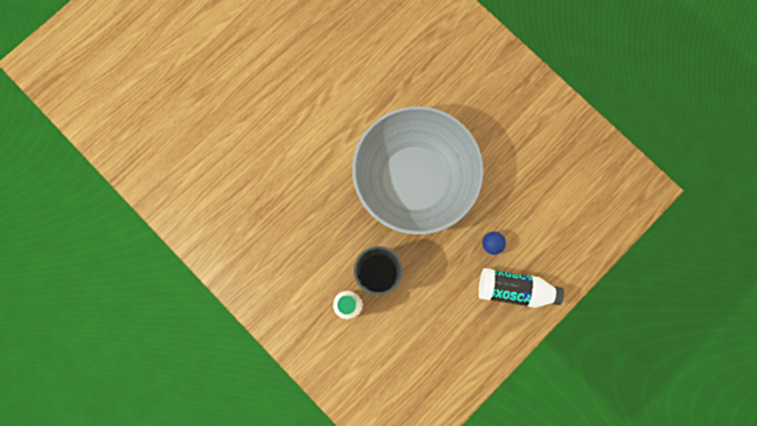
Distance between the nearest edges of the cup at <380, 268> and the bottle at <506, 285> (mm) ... 135 millimeters
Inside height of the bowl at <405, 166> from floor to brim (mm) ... 67 millimeters
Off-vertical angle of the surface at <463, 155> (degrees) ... 36°
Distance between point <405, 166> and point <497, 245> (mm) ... 208 millimeters
